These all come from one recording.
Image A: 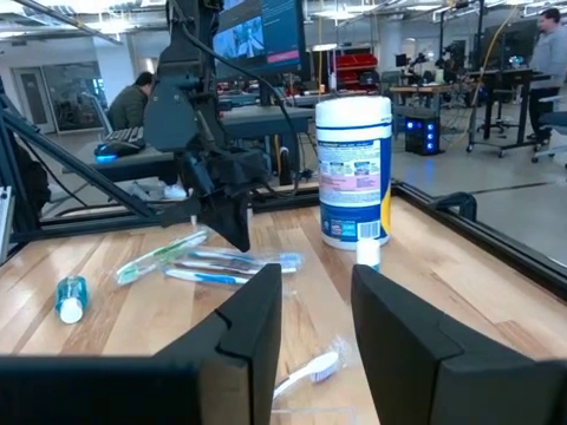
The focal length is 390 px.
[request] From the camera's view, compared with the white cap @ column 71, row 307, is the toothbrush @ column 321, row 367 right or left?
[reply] right
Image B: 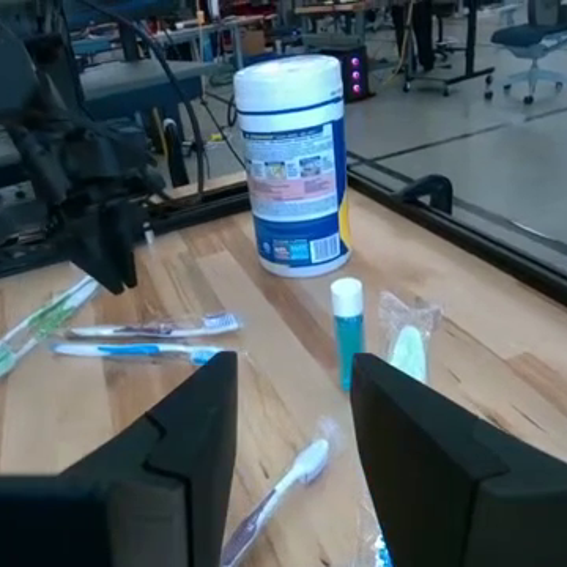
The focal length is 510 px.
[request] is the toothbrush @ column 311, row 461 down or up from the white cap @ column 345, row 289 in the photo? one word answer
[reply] down
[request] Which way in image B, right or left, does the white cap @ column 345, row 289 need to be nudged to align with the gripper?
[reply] left
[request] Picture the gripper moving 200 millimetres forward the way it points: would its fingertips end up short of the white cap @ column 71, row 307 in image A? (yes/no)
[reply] yes
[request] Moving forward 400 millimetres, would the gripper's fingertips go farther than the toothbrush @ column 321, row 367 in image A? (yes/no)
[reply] yes
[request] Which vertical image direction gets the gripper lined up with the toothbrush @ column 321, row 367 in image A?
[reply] down
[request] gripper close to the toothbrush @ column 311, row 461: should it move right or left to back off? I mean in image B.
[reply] left
